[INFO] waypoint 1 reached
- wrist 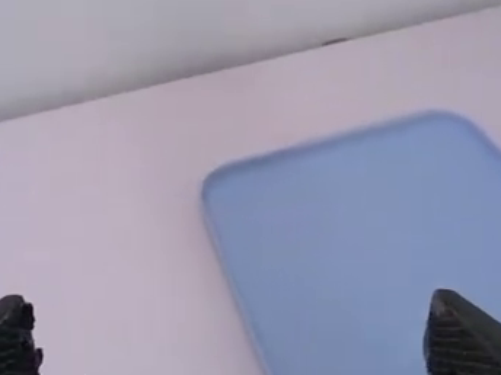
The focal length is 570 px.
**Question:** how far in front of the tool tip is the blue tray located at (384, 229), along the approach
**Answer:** Approximately 307 mm

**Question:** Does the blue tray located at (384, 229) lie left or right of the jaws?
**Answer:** Right

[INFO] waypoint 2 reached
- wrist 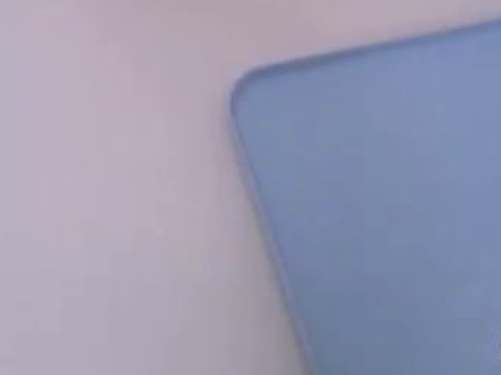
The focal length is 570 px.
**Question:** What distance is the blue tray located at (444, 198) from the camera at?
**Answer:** Approximately 367 mm

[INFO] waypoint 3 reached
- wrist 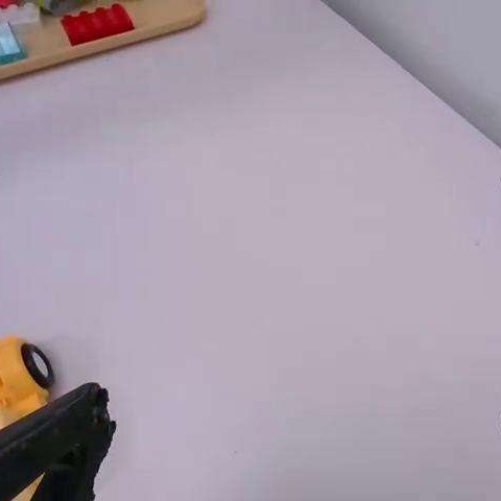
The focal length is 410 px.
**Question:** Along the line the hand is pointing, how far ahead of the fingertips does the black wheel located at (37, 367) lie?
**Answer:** Approximately 109 mm

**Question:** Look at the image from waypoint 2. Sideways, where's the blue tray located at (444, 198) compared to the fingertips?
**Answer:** Right by 139 mm

